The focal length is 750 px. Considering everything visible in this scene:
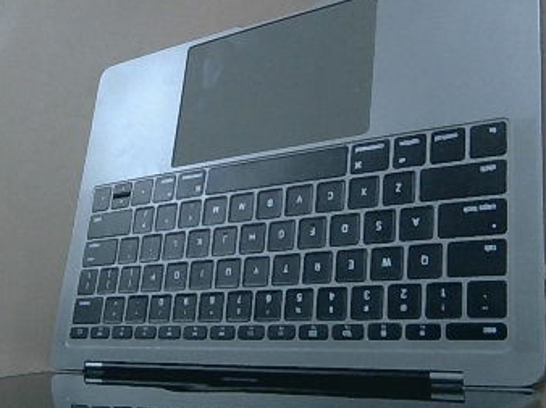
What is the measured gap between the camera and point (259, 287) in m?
0.395

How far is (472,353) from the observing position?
0.320 meters

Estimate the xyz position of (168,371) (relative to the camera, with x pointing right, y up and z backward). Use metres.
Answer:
(-0.058, -0.094, -0.414)

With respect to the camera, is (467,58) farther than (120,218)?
No

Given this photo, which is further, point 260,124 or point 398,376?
point 260,124

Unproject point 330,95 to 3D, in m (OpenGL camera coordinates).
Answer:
(0.031, 0.059, -0.407)

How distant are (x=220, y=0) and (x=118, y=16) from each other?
3.91 inches

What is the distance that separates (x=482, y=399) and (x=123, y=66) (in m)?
0.340

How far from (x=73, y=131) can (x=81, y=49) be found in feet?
0.232

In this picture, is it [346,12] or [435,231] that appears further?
[346,12]

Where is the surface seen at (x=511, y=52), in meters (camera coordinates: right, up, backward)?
(0.111, 0.071, -0.354)

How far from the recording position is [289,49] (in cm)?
43.4

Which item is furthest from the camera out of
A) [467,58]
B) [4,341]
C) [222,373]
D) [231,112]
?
[4,341]

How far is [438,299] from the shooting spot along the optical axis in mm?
335

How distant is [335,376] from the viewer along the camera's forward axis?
35.5cm

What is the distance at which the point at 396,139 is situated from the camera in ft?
1.225

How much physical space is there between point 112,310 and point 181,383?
0.249 feet

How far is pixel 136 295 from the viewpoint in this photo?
444mm

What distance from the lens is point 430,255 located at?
344 millimetres

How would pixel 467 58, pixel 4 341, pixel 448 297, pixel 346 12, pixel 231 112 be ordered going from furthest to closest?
1. pixel 4 341
2. pixel 231 112
3. pixel 346 12
4. pixel 467 58
5. pixel 448 297

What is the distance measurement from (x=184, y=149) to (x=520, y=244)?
0.711 ft

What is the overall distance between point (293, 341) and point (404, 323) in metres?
0.060

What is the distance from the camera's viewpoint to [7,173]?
57.6 centimetres
